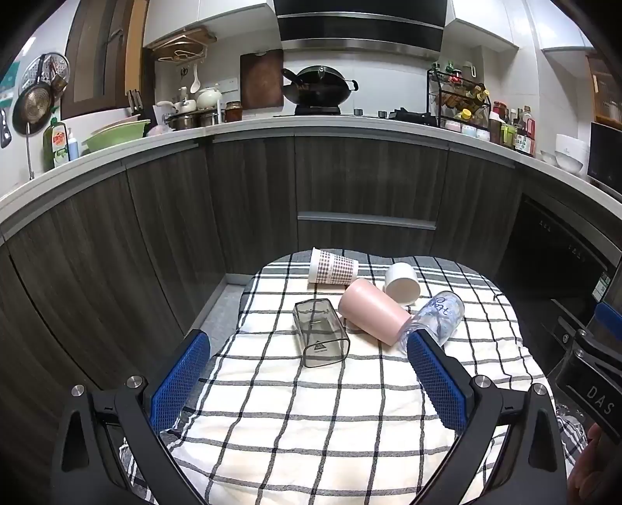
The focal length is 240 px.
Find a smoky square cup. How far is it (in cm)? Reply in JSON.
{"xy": [320, 331], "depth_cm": 33.6}
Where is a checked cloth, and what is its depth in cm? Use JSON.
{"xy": [311, 419], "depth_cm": 25.5}
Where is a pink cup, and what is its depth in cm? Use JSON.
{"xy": [373, 310], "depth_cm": 34.8}
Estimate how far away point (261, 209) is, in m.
0.982
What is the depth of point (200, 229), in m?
0.917
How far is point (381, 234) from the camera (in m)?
0.960
